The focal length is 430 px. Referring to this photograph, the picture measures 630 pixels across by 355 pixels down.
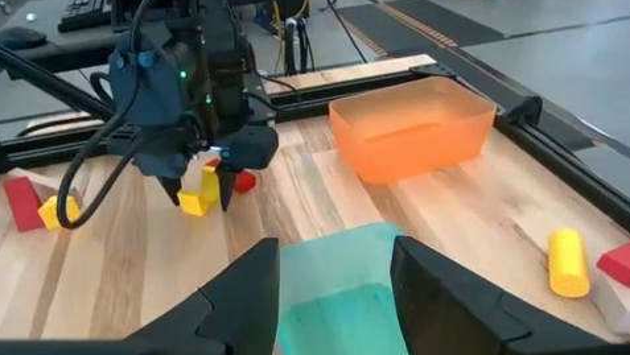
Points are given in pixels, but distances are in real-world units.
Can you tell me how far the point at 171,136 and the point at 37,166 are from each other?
1.279 ft

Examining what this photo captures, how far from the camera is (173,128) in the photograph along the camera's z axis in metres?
0.370

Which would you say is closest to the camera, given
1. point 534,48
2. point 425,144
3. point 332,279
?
point 332,279

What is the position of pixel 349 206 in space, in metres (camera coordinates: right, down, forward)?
(0.040, 0.035, 0.507)

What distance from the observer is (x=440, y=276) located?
81 millimetres

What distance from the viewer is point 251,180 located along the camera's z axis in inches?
21.62

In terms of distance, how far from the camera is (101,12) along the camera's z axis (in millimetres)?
1057

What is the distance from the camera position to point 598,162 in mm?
2171

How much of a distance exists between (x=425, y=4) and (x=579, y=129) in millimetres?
2754

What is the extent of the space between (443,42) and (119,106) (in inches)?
142.95

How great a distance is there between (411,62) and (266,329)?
833 mm

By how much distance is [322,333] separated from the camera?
0.367 meters

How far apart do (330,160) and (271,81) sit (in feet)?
0.901

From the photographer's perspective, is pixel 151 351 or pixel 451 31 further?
pixel 451 31

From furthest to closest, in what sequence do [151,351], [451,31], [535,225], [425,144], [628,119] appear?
1. [451,31]
2. [628,119]
3. [425,144]
4. [535,225]
5. [151,351]

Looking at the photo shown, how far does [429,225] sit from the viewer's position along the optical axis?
1.551 ft

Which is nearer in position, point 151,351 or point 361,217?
point 151,351

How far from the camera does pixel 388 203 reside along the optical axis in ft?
1.663

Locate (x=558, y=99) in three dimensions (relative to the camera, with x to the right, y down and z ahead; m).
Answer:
(1.532, -0.491, 2.740)

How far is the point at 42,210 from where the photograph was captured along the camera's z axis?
493 mm

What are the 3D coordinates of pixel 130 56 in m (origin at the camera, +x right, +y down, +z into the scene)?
(-0.143, -0.094, 0.324)

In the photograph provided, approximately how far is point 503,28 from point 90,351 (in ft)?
14.468

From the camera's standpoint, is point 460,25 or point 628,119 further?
point 460,25
